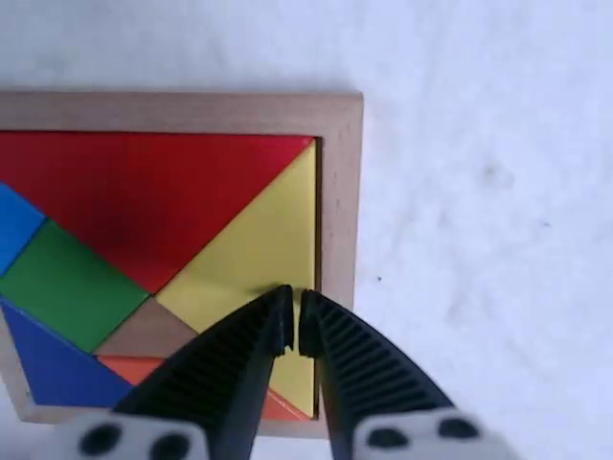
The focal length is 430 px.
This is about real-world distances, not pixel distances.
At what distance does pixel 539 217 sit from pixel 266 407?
10.4cm

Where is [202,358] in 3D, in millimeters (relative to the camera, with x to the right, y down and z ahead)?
(-25, 28, 94)

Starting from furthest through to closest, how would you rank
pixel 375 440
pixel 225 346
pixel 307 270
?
pixel 307 270, pixel 225 346, pixel 375 440

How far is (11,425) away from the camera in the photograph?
17.1 cm

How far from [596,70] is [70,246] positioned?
0.470 ft

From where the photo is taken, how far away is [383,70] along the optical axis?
105 millimetres

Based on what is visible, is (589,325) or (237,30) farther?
(589,325)

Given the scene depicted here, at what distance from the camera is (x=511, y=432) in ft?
0.53

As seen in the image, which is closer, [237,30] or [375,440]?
[375,440]

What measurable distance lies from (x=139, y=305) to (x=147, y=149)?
4.9 centimetres

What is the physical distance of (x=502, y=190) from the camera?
0.12 m

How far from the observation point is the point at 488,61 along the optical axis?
0.338 feet

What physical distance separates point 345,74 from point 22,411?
0.16m

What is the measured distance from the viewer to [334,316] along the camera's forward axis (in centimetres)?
11.0

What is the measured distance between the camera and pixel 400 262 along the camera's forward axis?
0.424ft

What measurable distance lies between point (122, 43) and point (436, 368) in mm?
134

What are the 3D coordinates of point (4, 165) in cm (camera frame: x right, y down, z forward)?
(-8.1, -1.7, 11.2)

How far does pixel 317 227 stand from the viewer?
118 mm

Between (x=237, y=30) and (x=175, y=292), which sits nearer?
(x=237, y=30)

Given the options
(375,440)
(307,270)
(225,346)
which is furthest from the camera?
(307,270)

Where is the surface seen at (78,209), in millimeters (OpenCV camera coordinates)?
(-65, -6, 117)

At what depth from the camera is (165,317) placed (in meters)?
0.13

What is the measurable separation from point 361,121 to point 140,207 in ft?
0.21
